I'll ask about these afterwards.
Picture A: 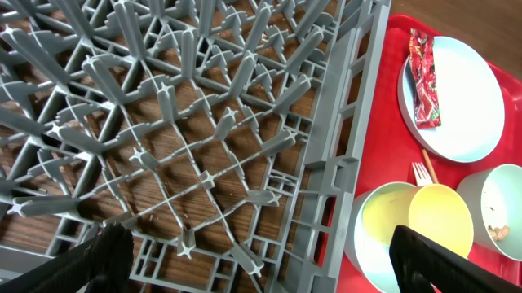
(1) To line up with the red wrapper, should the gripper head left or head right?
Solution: right
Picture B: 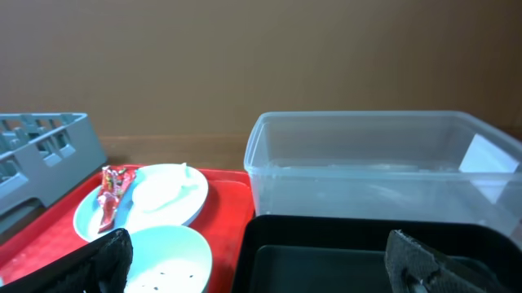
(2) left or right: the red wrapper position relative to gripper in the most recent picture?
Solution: left
